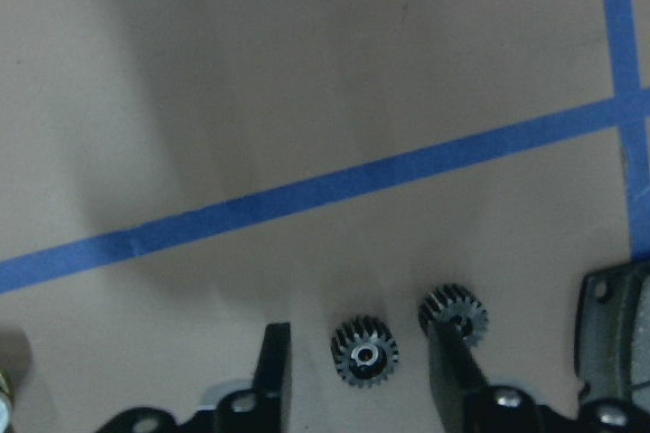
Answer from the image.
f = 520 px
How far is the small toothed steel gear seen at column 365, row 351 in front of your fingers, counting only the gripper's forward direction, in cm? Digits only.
1.8
